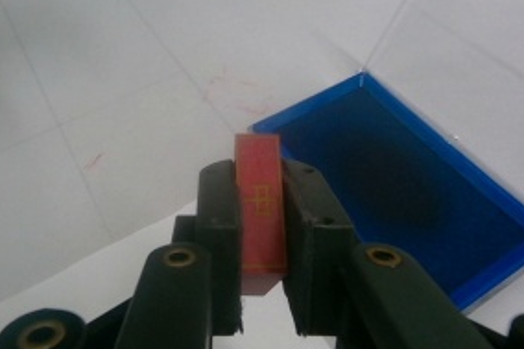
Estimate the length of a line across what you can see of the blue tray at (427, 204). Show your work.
Real size ~ 13.2 cm
Opposite edges: (300, 101), (506, 275)
Size in pixels = sqrt((506 - 300)**2 + (275 - 101)**2) = 270 px
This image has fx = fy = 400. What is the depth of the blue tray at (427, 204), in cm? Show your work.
Distance = focal length * real size / size in pixels = 400 * 13.2 / 270 = 19.6 cm
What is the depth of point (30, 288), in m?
0.200
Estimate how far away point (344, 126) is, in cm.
22.6
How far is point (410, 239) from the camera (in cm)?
18.6
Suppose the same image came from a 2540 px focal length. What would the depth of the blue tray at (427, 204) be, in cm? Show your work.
Distance = focal length * real size / size in pixels = 2540 * 13.2 / 270 = 124.2 cm
